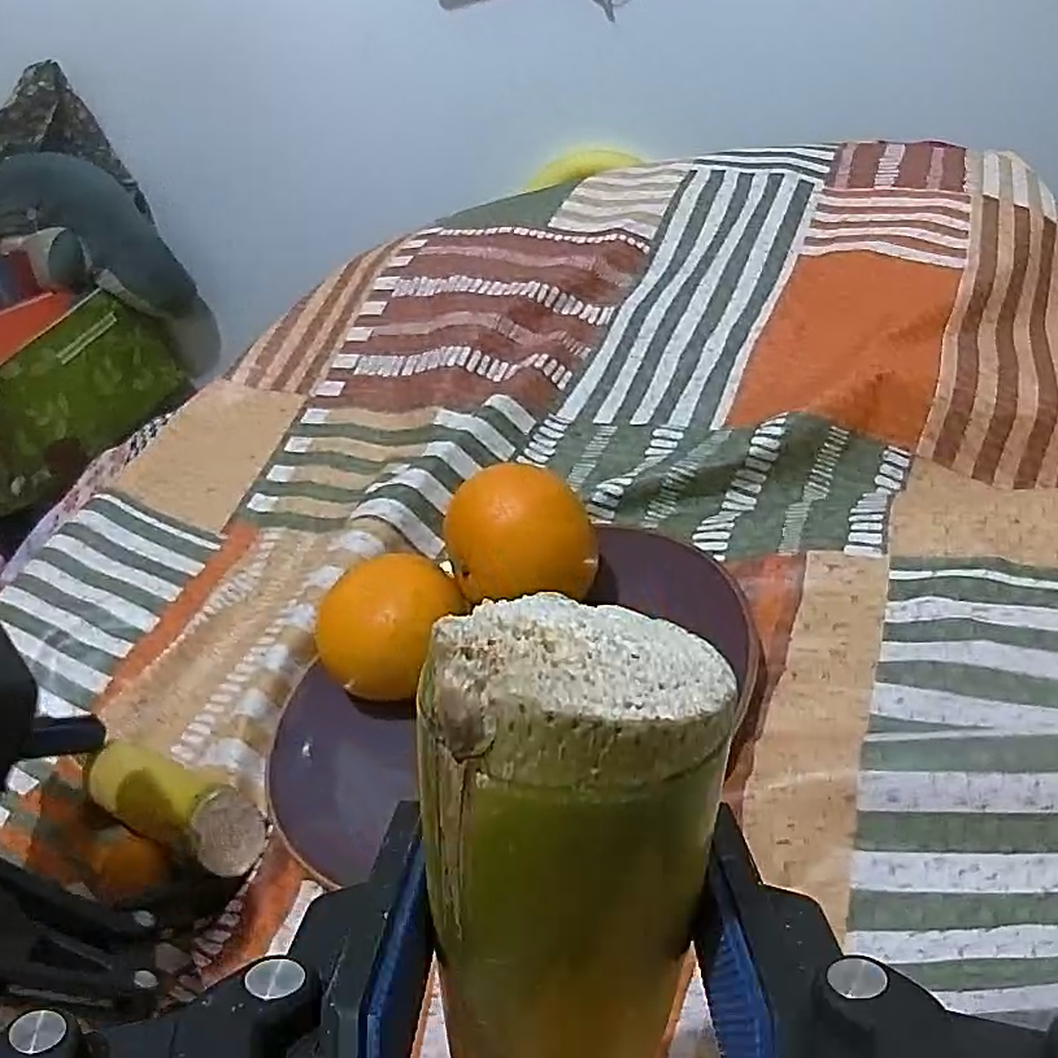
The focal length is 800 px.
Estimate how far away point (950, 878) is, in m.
0.21
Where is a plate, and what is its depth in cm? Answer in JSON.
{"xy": [344, 754], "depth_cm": 31.3}
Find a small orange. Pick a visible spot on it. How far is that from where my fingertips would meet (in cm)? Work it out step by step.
Where the fingertips would meet: pixel (560, 854), depth: about 12.9 cm
Small orange: pixel (517, 531), depth: about 30.6 cm
Forward = object depth - fingertip depth = 30.6 - 12.9 = 17.7 cm
Right of the fingertips: about -1.5 cm
Down from the fingertips: about -7.5 cm
Total distance = sqrt(forward^2 + right^2 + down^2) = sqrt(17.7^2 + (-1.5)^2 + (-7.5)^2) = 19.3 cm
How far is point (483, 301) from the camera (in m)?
0.51
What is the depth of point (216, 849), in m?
0.27
